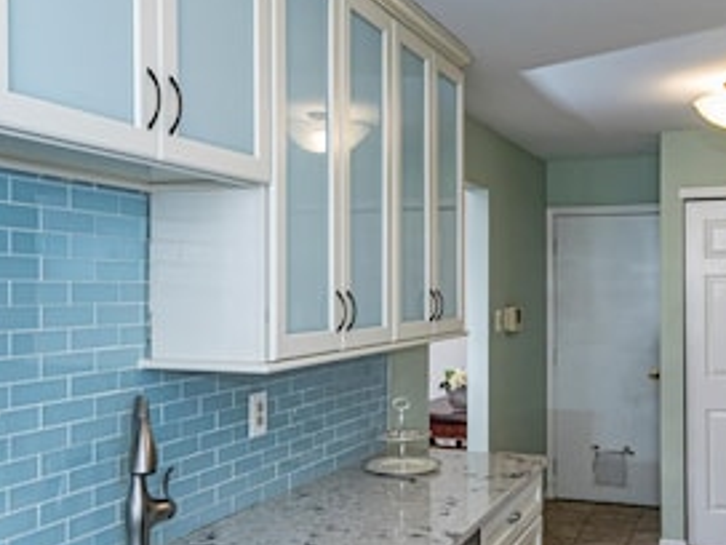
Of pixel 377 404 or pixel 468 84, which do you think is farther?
pixel 468 84

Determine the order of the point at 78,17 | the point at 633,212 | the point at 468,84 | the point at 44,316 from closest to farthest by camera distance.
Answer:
the point at 78,17 → the point at 44,316 → the point at 468,84 → the point at 633,212

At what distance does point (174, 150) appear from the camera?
164 cm

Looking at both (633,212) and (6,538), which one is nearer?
(6,538)

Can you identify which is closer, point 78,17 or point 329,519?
point 78,17

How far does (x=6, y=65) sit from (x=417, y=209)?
1.59 meters

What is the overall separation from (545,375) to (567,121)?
6.57ft

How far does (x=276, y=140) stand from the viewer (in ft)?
6.40

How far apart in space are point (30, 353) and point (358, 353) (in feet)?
2.77

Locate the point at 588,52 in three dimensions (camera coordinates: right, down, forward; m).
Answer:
(0.85, -0.81, 3.19)

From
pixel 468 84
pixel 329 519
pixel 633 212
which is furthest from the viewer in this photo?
pixel 633 212

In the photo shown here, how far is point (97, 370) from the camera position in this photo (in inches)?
72.6

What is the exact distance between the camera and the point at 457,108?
3.15 meters

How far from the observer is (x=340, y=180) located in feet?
7.29

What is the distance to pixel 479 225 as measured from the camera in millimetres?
4847

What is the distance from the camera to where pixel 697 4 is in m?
2.67

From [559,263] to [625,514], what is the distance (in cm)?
178

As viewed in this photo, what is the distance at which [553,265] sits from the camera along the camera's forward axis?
229 inches

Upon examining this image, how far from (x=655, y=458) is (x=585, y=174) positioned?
2.00m

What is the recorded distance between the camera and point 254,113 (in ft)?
6.20

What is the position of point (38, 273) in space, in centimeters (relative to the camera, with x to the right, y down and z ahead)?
(-61, 1, 173)

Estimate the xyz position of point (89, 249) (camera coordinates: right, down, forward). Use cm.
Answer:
(-55, -4, 185)

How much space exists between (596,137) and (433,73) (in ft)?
7.45
